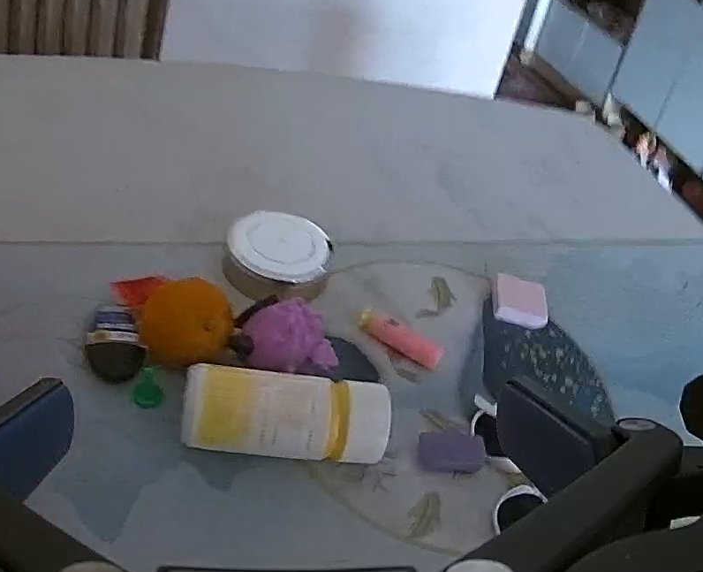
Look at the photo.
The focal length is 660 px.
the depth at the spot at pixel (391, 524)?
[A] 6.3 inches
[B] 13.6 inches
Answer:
B
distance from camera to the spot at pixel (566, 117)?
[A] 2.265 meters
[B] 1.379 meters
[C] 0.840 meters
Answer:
C
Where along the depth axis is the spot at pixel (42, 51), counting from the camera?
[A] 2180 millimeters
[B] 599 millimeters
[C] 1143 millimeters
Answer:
C
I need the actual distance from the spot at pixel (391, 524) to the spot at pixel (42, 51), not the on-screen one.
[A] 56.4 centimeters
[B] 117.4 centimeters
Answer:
B
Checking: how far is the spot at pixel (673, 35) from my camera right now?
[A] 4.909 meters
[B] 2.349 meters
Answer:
B
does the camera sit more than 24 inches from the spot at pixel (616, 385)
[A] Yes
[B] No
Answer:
B
